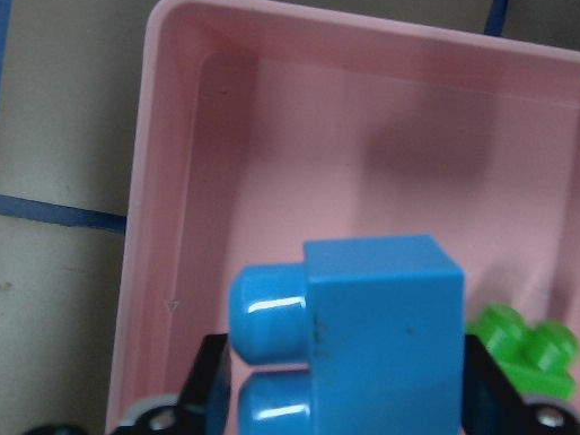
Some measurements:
please estimate depth for the blue block at x=369, y=311
1: 249 mm 2: 142 mm
-> 2
Which way and how far, horizontally and vertically, to line the fingers up with the blue block at x=369, y=311?
-> 5 mm to the right; 20 mm up
